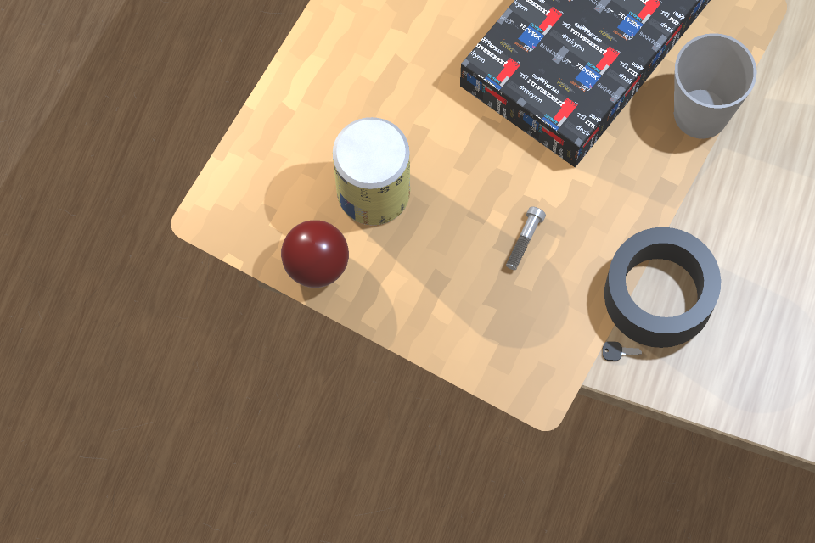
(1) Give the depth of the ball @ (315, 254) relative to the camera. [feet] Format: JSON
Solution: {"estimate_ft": 6.2}
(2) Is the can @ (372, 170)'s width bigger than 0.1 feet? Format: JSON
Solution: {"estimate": true}
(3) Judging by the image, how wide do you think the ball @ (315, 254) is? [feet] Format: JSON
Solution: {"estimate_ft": 0.2}
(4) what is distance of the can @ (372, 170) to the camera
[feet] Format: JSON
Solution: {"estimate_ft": 6.1}
